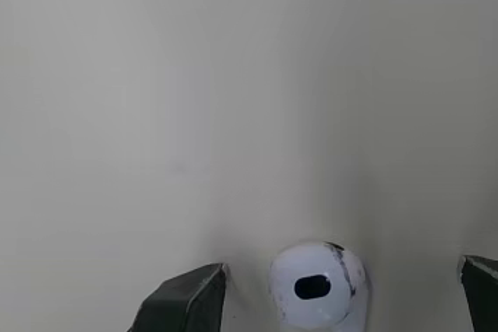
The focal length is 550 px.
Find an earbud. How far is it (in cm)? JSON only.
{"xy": [316, 279], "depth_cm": 10.6}
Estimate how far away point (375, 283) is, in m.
0.11
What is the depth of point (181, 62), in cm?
9.9
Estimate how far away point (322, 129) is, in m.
0.10
